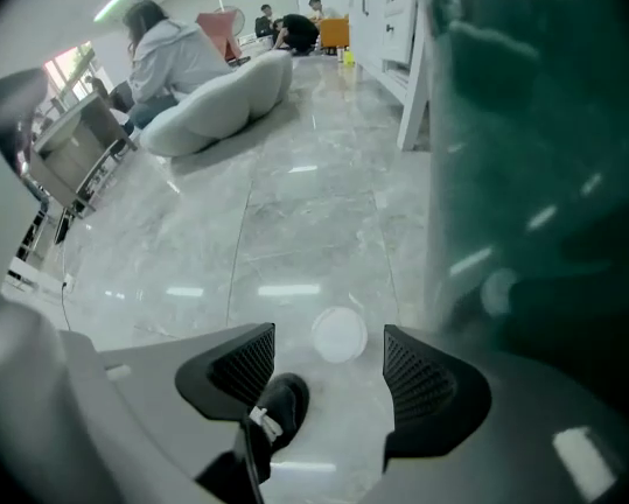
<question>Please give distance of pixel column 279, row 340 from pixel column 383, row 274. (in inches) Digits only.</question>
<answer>10.9</answer>
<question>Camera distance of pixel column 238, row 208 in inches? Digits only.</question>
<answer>21.3</answer>
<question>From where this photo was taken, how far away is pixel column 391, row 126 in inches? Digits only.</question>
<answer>24.6</answer>
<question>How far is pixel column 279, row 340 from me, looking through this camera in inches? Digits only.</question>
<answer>14.5</answer>
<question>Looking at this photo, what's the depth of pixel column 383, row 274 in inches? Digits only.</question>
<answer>15.3</answer>
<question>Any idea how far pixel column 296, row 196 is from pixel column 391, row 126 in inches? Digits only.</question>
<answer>22.0</answer>
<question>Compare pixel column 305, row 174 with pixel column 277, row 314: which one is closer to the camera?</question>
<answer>pixel column 277, row 314</answer>
